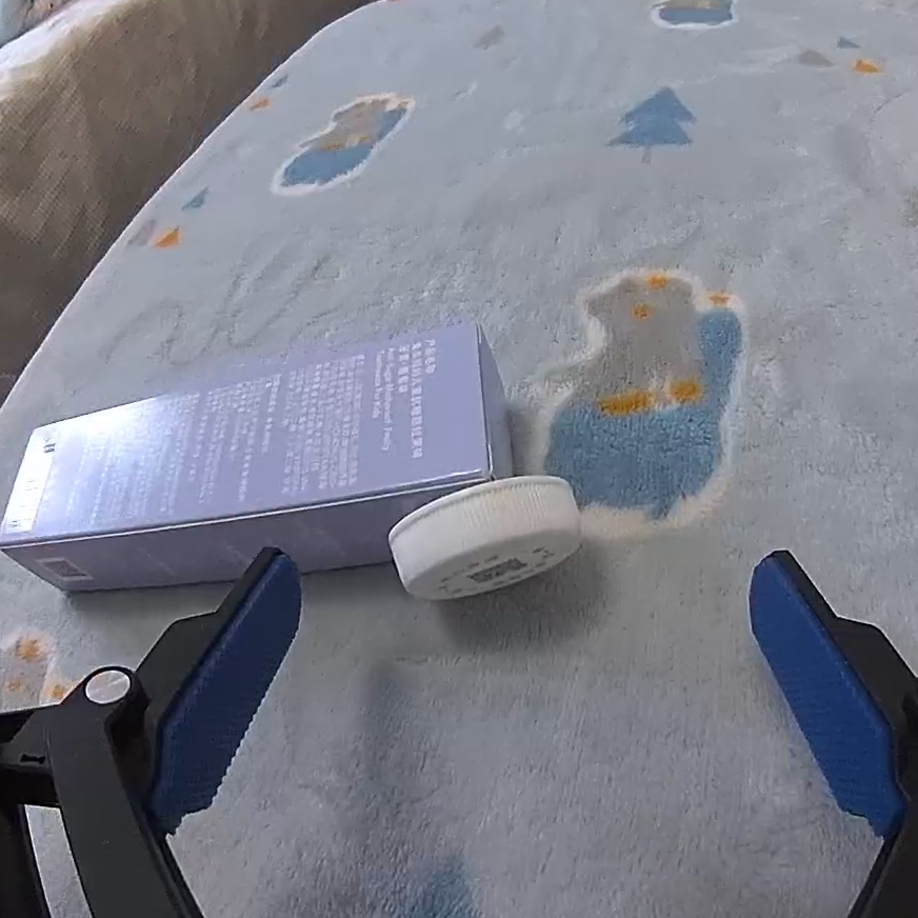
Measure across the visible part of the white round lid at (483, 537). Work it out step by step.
Actual size ~ 3.8 cm
Edges: (395, 569), (578, 504)
Size in the image = sqrt((578 - 395)**2 + (569 - 504)**2) = 194 px
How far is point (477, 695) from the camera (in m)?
0.129
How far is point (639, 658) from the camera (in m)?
0.128
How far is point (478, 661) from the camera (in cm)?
13.3
